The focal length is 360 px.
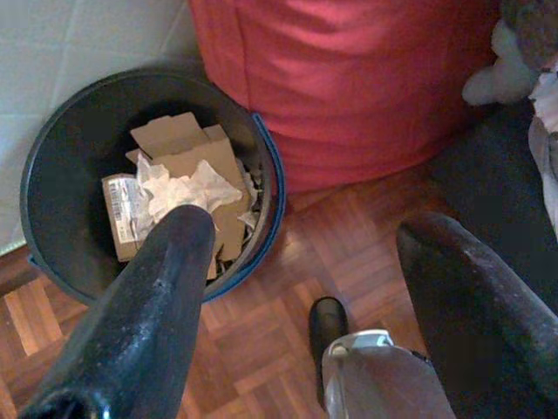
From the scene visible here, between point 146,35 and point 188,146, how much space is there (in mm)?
172

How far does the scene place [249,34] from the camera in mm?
287

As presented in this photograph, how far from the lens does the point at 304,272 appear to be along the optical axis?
657 mm

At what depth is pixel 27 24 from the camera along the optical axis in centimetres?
32.8

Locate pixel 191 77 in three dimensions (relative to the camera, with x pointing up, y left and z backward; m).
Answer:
(0.164, 0.110, -0.438)

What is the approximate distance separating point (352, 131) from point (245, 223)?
0.206 meters

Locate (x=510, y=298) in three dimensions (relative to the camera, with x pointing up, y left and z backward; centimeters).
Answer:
(-1.6, -4.2, -6.3)

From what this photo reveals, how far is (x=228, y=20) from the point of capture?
27.4cm

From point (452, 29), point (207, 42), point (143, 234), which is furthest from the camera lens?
point (143, 234)

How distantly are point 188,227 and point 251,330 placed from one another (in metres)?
0.595

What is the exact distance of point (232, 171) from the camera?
540mm

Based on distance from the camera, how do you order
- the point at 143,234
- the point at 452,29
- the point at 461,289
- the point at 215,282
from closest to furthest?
the point at 461,289 → the point at 215,282 → the point at 452,29 → the point at 143,234

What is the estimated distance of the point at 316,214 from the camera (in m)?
0.677

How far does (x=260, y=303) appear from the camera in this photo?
2.128 ft

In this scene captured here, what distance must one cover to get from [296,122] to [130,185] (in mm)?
281

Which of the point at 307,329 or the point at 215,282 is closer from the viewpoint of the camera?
the point at 215,282

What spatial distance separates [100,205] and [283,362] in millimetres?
407

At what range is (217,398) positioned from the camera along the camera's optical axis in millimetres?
619

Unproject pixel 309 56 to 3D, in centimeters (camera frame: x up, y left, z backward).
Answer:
(14.3, -2.8, -32.8)

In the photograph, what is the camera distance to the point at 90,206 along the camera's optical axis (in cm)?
53.0

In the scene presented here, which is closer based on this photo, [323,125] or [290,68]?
[290,68]

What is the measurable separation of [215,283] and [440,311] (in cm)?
31.8

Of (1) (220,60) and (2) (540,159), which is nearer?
(1) (220,60)
